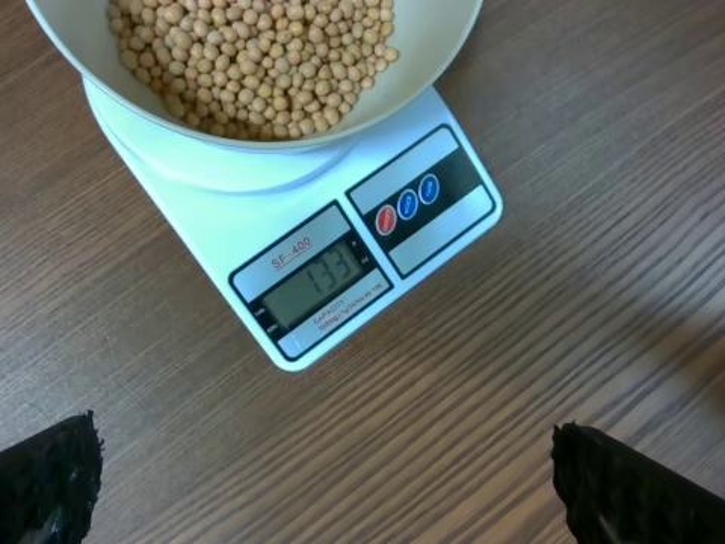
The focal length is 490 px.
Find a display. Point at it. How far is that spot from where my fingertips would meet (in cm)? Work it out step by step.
Where the fingertips would meet: at (333, 446), depth ~ 9.5 cm
Display: at (333, 271), depth ~ 25.3 cm
Forward = object depth - fingertip depth = 25.3 - 9.5 = 15.8 cm
Right of the fingertips ~ -0.2 cm
Down from the fingertips ~ -3.5 cm
Straight-line distance = sqrt(forward**2 + right**2 + down**2) = sqrt(15.8**2 + (-0.2)**2 + (-3.5)**2) = 16.2 cm
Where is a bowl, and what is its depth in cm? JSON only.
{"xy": [434, 21], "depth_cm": 20.9}
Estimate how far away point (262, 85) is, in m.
0.212
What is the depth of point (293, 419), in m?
0.266
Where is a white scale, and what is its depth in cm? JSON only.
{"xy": [316, 247], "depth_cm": 24.9}
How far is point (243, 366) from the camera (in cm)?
26.2
